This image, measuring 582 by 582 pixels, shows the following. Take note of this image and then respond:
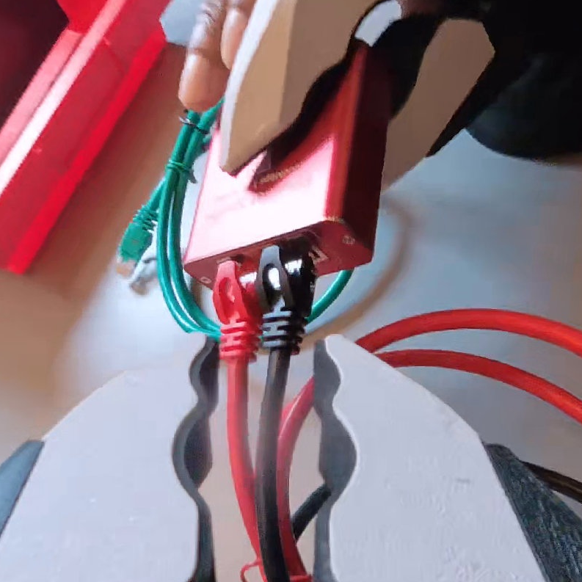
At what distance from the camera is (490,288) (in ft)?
0.85

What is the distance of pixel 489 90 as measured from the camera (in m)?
0.22

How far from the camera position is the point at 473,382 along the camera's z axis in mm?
242

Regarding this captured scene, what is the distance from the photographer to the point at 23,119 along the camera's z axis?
42.5cm

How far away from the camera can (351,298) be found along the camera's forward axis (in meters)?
0.28

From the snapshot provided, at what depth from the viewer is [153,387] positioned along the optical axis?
104 millimetres

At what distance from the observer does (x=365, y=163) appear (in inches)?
6.70

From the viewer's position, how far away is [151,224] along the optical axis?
32.8cm

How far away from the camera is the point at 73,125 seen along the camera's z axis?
0.35 m
